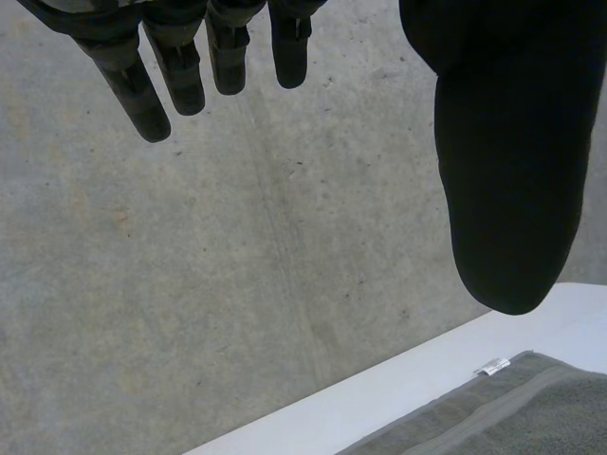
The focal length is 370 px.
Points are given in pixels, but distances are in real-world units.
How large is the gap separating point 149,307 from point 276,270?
223 mm

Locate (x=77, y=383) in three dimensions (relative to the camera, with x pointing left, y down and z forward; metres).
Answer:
(0.353, 0.238, 0.573)

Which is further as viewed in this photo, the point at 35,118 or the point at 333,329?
the point at 333,329

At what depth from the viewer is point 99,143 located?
1.950ft

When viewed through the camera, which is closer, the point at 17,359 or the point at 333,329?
the point at 17,359

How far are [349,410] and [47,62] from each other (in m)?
0.733

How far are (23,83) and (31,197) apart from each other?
174mm

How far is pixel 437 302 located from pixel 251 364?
0.413m

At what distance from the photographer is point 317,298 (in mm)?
709

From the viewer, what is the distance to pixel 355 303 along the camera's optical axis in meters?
0.735

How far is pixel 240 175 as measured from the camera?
669 millimetres

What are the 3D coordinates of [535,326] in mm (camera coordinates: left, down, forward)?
(-447, 186, 714)

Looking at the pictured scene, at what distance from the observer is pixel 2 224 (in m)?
0.548

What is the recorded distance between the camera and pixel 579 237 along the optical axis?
949 mm

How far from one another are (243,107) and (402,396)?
1.869 ft

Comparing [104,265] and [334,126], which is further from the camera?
[334,126]

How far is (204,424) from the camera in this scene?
2.074 ft

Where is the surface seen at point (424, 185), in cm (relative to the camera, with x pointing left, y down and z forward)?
(-25.8, -9.8, 80.0)

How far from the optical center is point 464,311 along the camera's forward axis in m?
0.823

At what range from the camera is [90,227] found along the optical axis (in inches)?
23.08

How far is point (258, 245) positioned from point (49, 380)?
0.382 metres
